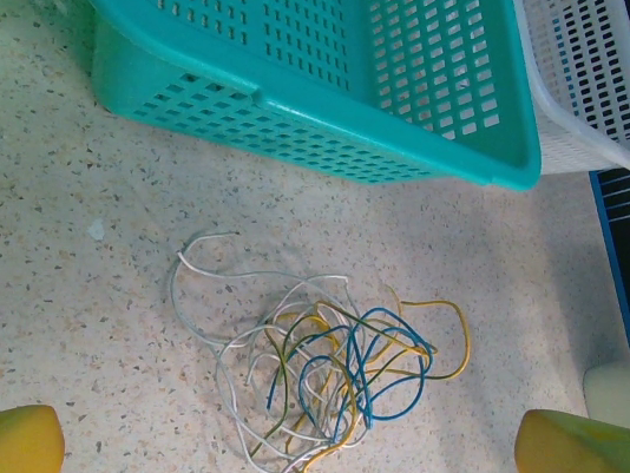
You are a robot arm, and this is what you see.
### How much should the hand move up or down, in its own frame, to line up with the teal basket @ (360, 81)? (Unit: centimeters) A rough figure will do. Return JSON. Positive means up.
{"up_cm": 4}

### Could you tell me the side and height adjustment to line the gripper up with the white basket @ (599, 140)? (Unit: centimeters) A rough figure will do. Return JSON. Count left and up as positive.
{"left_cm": -23, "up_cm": 0}

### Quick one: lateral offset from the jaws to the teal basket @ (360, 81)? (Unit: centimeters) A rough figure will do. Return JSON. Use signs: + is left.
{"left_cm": -5}

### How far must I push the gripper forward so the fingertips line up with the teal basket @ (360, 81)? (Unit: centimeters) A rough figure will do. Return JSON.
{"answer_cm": 30}

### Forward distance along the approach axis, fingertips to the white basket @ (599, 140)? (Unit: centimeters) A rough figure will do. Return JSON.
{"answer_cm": 28}

